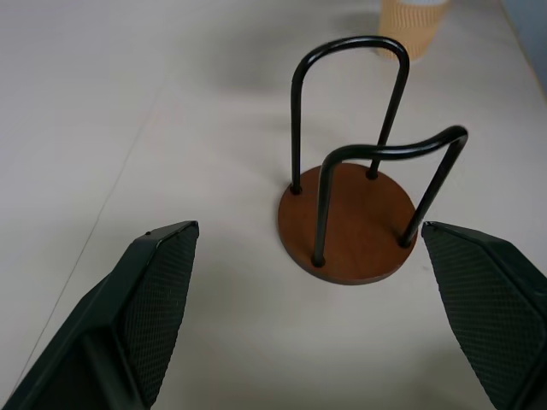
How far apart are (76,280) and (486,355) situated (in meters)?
0.259

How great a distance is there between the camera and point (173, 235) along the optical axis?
0.085m

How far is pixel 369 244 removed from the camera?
0.776 feet

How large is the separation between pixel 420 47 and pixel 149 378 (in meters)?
0.388

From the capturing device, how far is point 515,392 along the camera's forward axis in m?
0.065

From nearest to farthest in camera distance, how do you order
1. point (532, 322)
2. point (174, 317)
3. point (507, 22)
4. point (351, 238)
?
point (532, 322) < point (174, 317) < point (351, 238) < point (507, 22)

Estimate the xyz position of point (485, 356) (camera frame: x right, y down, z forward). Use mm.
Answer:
(47, 33, 73)

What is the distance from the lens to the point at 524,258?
0.233 feet

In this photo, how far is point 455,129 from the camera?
0.141 meters

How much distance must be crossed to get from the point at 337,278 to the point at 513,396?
0.530 ft

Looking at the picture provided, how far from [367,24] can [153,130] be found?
273 millimetres

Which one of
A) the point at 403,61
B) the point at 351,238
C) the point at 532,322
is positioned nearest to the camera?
the point at 532,322

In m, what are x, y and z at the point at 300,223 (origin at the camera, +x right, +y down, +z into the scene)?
(0.019, 0.012, 0.247)

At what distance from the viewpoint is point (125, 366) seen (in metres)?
0.062

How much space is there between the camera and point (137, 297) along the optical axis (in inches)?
2.54

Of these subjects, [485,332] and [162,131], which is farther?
[162,131]

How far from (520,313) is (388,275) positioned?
0.172 meters

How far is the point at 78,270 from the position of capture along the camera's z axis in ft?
0.816

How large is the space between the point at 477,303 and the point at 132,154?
0.978ft

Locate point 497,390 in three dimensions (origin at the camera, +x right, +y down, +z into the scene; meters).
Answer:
(0.047, 0.039, 0.070)

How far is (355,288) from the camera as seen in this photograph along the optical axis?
23.5 cm

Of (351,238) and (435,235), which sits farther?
(351,238)

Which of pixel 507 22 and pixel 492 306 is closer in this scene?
pixel 492 306
